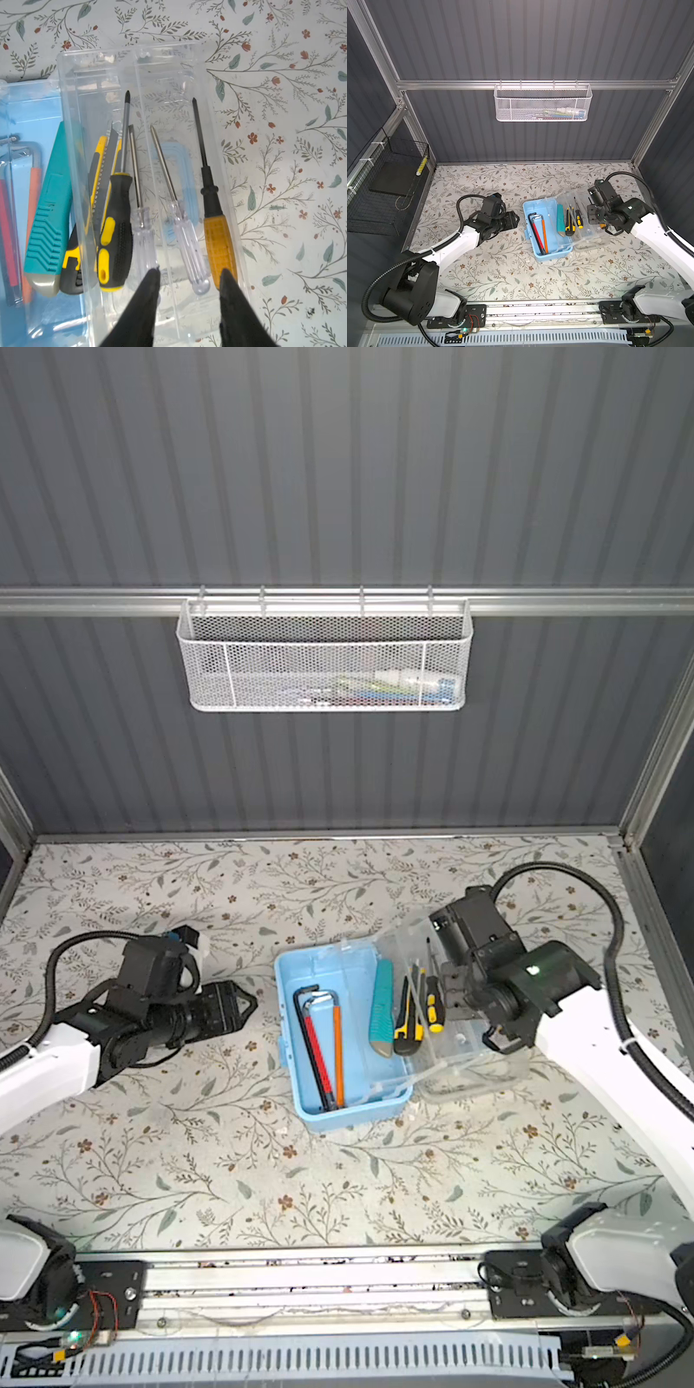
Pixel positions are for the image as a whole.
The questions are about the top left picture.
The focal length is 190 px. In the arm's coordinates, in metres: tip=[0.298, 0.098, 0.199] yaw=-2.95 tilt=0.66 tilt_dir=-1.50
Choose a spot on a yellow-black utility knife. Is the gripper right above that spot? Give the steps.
Yellow-black utility knife: pixel (70, 261)
Where the gripper would land: (175, 233)
Error right in the picture ≈ -0.098 m
Error up in the picture ≈ -0.012 m
Picture right, in the arm's axes = (cos(yaw), sin(yaw)) = (cos(-2.95), sin(-2.95)) = (-0.982, -0.190)
Picture up, in the arm's axes = (-sin(yaw), cos(yaw)) = (0.190, -0.982)
Move = error right · picture right + error up · picture up = -0.098 · (-0.982, -0.190) + (-0.012) · (0.190, -0.982) = (0.094, 0.030) m
New position = tip + move = (0.298, 0.098) + (0.094, 0.030) = (0.392, 0.128) m
Distance to move = √(0.094² + 0.030²) = 0.099 m
Lined up (within 0.02 m)? 0.099 ≥ 0.02, so no
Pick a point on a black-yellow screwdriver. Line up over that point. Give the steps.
Black-yellow screwdriver: pixel (117, 225)
Where the gripper would land: (175, 233)
Error right in the picture ≈ -0.049 m
Error up in the picture ≈ 0.021 m
Picture right, in the arm's axes = (cos(yaw), sin(yaw)) = (cos(-2.95), sin(-2.95)) = (-0.982, -0.190)
Picture up, in the arm's axes = (-sin(yaw), cos(yaw)) = (0.190, -0.982)
Move = error right · picture right + error up · picture up = -0.049 · (-0.982, -0.190) + 0.021 · (0.190, -0.982) = (0.052, -0.011) m
New position = tip + move = (0.298, 0.098) + (0.052, -0.011) = (0.350, 0.087) m
Distance to move = √(0.052² + (-0.011)²) = 0.053 m
Lined up already (within 0.02 m)? 0.053 ≥ 0.02, so no
